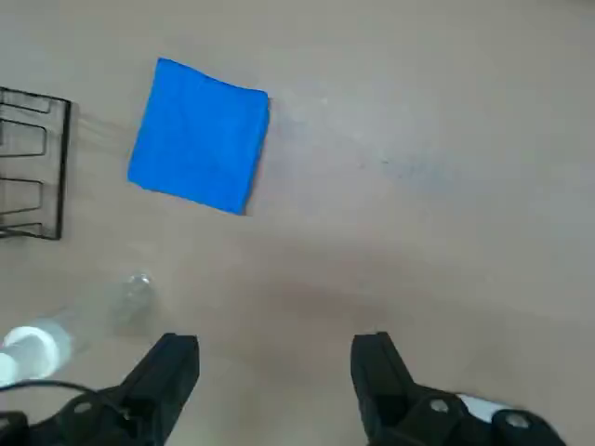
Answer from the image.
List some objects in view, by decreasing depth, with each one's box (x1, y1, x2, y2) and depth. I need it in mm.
- black wire rack: [0, 86, 72, 240]; 574 mm
- blue folded cloth: [128, 59, 269, 214]; 528 mm
- clear plastic bottle: [0, 274, 155, 386]; 379 mm

